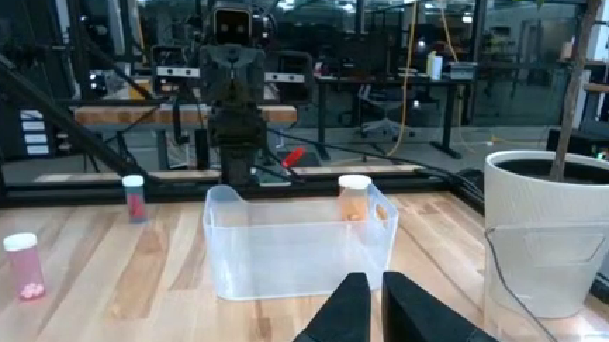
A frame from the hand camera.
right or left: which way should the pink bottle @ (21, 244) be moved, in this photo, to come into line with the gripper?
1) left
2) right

2)

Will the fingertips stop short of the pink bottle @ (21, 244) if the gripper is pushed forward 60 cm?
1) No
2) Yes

1)

